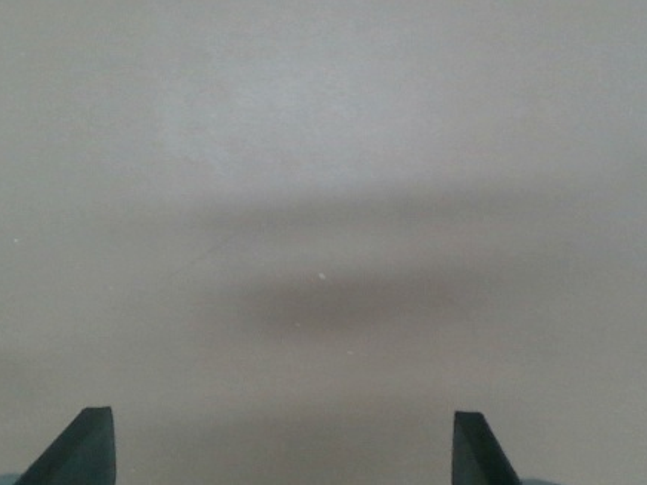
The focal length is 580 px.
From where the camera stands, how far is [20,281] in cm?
53.9

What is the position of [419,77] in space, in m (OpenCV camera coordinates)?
(0.087, -0.149, 0.512)

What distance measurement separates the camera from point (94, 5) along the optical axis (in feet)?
1.633

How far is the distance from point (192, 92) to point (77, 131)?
0.110 meters

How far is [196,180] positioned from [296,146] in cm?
9.6

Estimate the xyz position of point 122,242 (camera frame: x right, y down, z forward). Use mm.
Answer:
(-187, 0, 534)

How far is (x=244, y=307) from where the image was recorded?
0.546 meters

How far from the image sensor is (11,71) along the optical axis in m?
0.507

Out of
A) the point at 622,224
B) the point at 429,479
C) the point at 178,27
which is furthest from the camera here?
the point at 429,479

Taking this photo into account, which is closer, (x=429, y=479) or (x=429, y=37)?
(x=429, y=37)

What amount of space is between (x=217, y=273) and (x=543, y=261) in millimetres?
308

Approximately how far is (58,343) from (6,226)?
0.120 metres

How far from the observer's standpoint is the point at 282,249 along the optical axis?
53.7 centimetres

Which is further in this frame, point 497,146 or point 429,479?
point 429,479

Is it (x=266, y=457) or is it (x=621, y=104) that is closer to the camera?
(x=621, y=104)

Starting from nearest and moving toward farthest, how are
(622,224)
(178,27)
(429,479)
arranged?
(178,27), (622,224), (429,479)

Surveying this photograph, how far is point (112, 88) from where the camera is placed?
510 millimetres

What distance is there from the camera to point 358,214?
53.2 centimetres

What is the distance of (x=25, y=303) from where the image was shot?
543 mm

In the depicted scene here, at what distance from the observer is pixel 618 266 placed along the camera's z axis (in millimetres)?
544

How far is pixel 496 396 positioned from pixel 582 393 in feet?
0.279

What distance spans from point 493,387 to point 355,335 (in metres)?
0.145

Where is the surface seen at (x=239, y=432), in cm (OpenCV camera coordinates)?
(-8.1, 18.4, 56.7)
